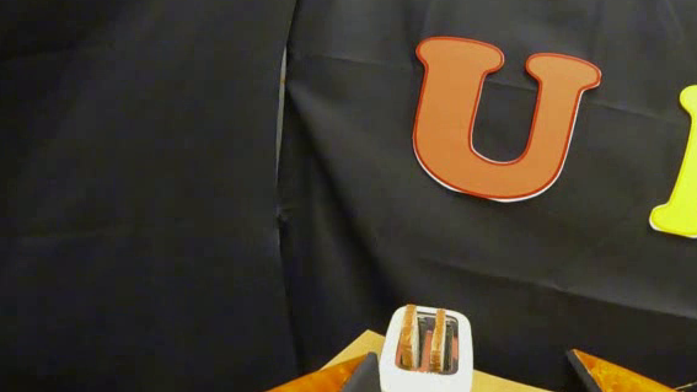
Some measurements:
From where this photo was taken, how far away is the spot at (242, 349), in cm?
86.4 cm.
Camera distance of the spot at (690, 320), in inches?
17.9 in.
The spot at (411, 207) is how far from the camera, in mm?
693 mm.
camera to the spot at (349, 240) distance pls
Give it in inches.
31.8 in.
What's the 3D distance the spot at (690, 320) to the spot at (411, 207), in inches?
22.3 in.
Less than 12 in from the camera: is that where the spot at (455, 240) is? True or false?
False.
